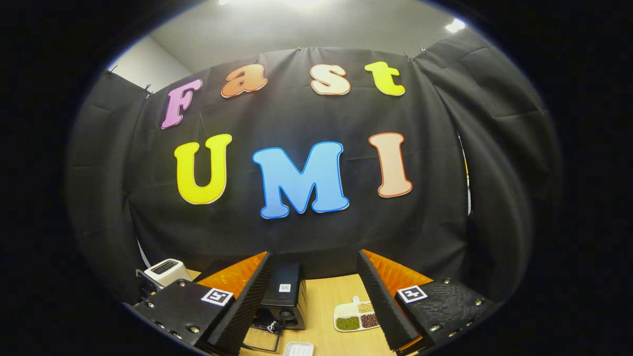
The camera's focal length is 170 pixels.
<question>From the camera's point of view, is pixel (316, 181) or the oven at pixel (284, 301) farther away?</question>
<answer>pixel (316, 181)</answer>
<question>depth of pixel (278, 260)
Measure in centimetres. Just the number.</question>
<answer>59.5</answer>
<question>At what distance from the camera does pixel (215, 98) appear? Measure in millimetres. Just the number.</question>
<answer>608</answer>
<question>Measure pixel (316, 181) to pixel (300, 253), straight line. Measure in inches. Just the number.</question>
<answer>13.2</answer>
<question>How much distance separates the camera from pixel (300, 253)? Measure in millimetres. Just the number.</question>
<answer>603</answer>
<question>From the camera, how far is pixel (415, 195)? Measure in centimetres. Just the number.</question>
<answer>64.2</answer>
